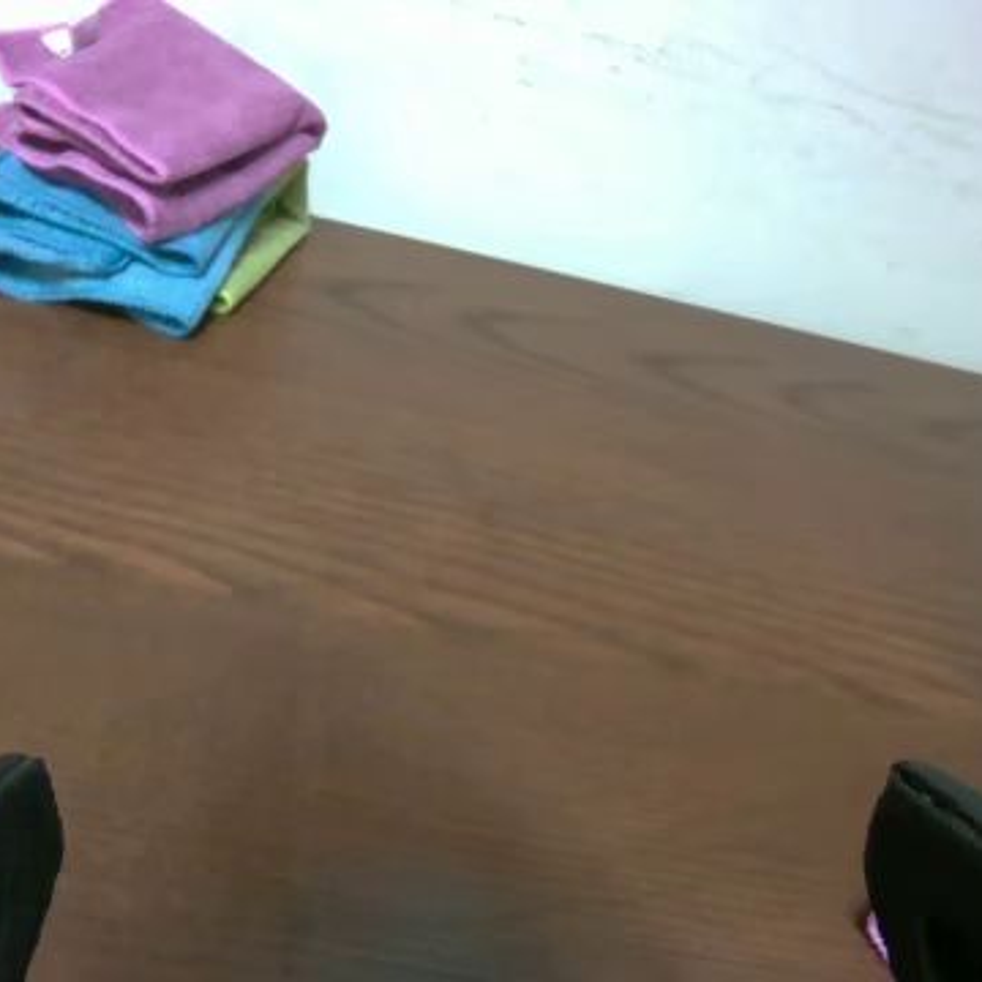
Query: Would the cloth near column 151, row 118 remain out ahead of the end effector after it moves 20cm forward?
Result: yes
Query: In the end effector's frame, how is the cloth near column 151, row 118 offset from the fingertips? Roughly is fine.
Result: The gripper should go 14cm left, 5cm up and 38cm forward.
